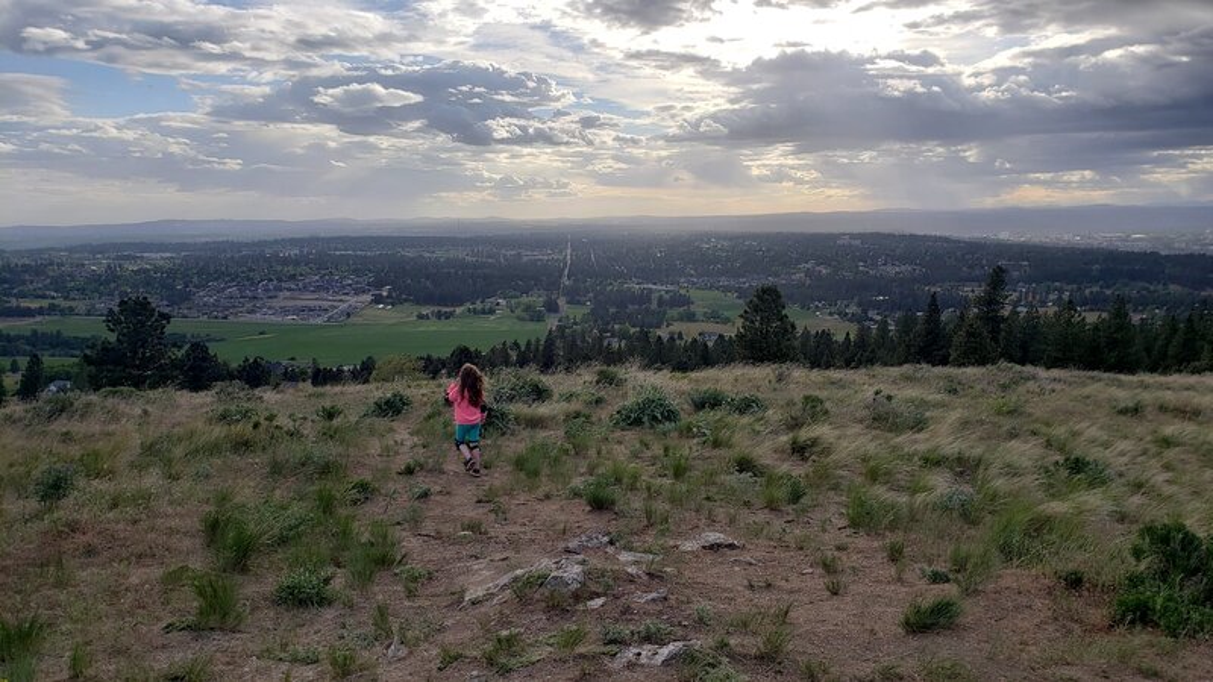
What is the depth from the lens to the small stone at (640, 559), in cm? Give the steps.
Edge pixels: (614, 555), (659, 559)
Actual size across the line of sight ≈ 36.3 cm
Size in pixels = sqrt((659 - 614)^2 + (559 - 555)^2) = 45 px
Focal length ≈ 710 px
Depth = focal length * actual size / size in pixels = 710 * 36.3 / 45 = 572.7 cm
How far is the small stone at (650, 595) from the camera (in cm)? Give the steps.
Edge pixels: (632, 600), (668, 593)
Actual size across the line of sight ≈ 25.5 cm
Size in pixels = sqrt((668 - 632)^2 + (600 - 593)^2) = 37 px
Depth = focal length * actual size / size in pixels = 710 * 25.5 / 37 = 489.3 cm
